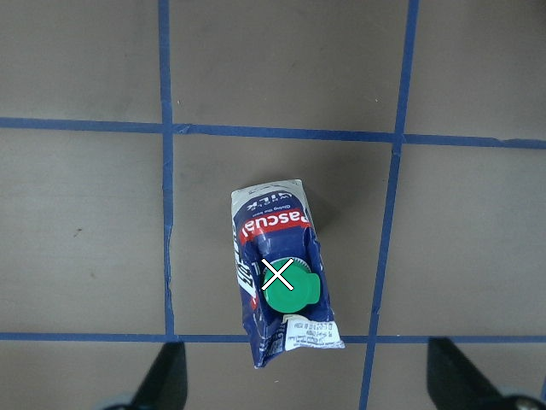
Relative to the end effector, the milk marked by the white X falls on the left.
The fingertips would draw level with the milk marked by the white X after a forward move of 81 millimeters.
